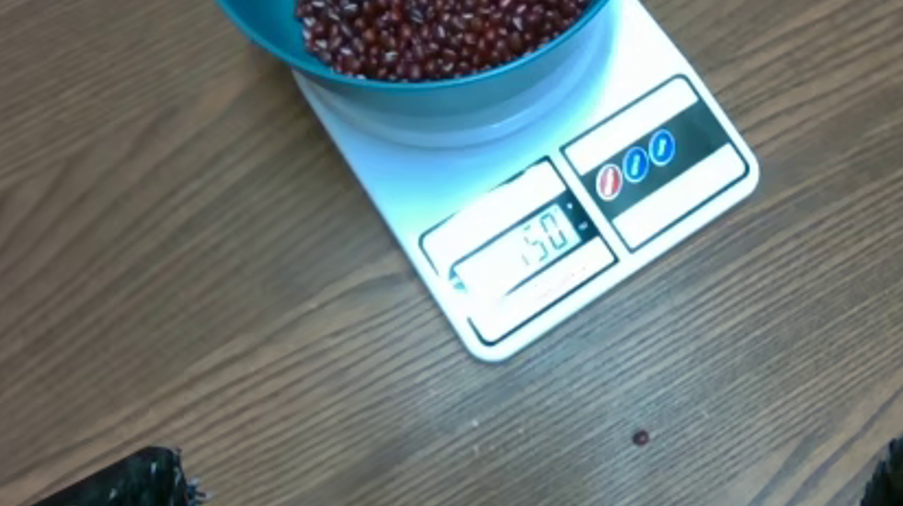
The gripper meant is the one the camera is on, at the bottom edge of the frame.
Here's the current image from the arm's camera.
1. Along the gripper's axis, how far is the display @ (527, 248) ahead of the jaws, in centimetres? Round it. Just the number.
20
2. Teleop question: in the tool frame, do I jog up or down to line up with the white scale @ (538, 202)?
down
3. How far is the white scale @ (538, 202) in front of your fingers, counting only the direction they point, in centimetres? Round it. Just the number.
21
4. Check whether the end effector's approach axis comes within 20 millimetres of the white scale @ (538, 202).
No.
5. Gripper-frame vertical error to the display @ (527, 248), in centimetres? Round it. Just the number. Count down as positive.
7
